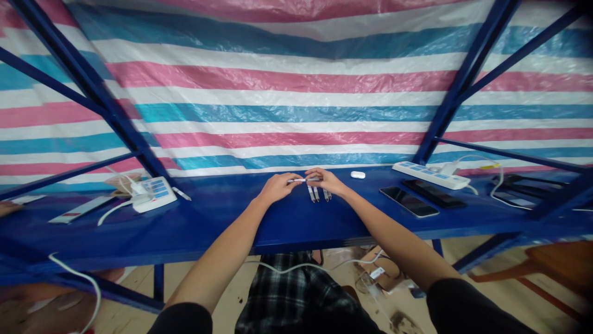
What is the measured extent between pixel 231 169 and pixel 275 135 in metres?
0.283

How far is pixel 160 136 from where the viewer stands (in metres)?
0.557

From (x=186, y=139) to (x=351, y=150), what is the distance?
0.709 meters

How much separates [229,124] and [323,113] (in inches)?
14.25

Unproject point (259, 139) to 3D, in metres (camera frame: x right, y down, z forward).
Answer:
(-0.150, -0.150, 0.597)

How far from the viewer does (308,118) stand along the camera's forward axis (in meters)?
0.571

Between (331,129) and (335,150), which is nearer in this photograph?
(331,129)

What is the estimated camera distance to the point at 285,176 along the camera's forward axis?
0.421 metres

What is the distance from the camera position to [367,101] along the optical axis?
22.22 inches

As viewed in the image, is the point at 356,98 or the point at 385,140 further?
the point at 385,140

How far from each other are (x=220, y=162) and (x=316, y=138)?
0.443 metres

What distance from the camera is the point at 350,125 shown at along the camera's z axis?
0.619 m

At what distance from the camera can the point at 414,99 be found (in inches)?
21.13

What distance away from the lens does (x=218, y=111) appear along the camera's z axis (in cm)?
51.1

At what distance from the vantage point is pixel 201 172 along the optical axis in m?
0.657

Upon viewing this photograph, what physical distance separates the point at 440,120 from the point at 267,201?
749 millimetres

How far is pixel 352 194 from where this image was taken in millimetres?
378

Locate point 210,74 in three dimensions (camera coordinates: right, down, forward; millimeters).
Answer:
(-258, -370, 436)

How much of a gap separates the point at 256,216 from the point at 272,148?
1.280ft

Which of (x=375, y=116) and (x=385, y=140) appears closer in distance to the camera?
(x=375, y=116)

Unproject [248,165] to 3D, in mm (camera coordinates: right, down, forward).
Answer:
(-206, -14, 627)
